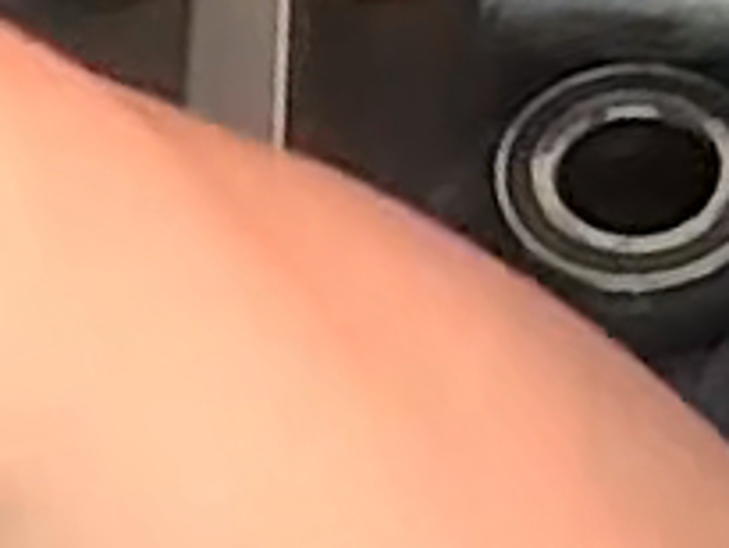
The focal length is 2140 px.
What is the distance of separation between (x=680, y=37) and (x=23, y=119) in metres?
0.418

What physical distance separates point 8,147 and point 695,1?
16.53 inches

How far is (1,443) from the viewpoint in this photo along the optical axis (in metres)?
0.224

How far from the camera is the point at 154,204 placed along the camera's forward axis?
0.801 feet

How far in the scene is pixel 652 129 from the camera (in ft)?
2.059

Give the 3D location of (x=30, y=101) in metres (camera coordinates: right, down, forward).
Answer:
(-0.036, -0.019, 0.239)

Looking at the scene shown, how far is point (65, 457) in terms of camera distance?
0.755 ft

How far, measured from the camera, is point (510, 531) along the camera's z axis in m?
0.257

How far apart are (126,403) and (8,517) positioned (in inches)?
0.71

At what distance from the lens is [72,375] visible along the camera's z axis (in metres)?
0.228

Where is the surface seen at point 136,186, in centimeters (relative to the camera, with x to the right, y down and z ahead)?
(-2.5, -1.0, 24.4)

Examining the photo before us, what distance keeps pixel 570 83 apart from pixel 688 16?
41 mm

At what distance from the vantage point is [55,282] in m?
0.231

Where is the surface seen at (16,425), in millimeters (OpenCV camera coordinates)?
(-35, 15, 224)

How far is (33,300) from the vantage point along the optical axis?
0.749 feet

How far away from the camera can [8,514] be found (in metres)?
0.235
